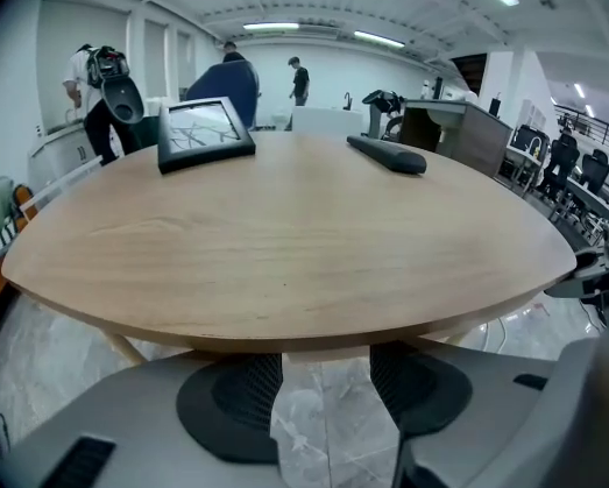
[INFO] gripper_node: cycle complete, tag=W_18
[request] From the camera, how far is point (257, 186)? Use millimeters.
[reply] 127
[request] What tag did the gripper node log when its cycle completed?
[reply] W_18
[request] Nearer to camera: point (429, 226), or the dark framed panel at (202, 135)?
[reply] point (429, 226)
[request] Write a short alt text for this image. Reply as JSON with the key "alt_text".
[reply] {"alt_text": "Wide-angle view over a rounded wooden table in a bright white room, with people in the background"}
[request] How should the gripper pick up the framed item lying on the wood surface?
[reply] Gently by its frame edges
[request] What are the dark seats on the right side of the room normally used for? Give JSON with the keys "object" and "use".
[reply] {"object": "office chairs", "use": "sitting at a desk"}
[request] From where this photo was taken, how far away is the black remote at (386, 156)? Use millimeters.
[reply] 183
[request] dist the dark framed panel at (202, 135) to the black remote at (386, 156)? Use millimeters.
[reply] 227
